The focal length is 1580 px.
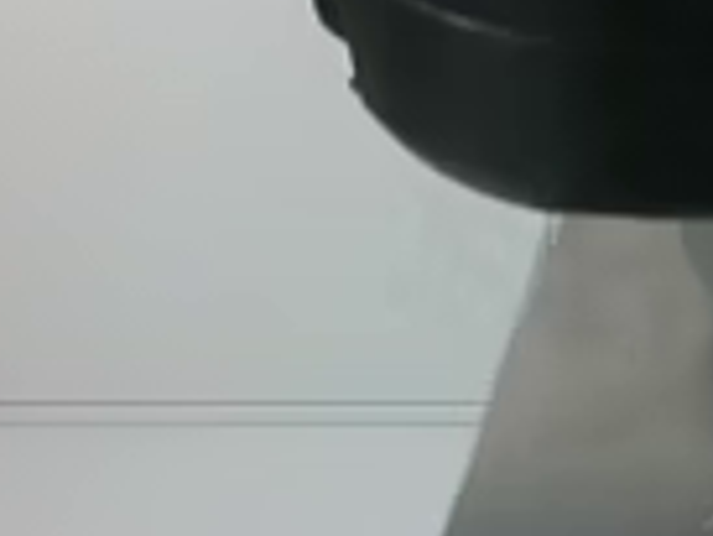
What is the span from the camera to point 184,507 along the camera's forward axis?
56.82 inches

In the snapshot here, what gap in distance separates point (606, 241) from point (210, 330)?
3.824ft

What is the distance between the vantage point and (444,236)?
140.1 centimetres

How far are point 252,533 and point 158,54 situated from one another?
1.348ft

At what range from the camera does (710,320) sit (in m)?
0.326

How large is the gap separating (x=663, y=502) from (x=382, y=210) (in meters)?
1.132

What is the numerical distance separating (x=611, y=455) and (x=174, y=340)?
125.9cm

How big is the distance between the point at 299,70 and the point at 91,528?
43.7 centimetres

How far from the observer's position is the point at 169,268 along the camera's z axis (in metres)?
1.490

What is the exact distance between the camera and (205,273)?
1482mm

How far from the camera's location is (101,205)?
57.95 inches

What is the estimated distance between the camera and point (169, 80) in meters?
1.391

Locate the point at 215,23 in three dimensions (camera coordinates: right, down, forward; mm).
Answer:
(-111, -199, 1351)

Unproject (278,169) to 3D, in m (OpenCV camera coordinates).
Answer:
(-0.065, -0.085, 1.408)

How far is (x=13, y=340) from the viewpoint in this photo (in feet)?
5.155

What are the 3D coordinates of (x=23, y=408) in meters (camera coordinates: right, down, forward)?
(-0.312, 0.136, 1.608)

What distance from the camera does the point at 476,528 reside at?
276 mm

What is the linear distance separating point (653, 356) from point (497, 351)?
113.5 centimetres
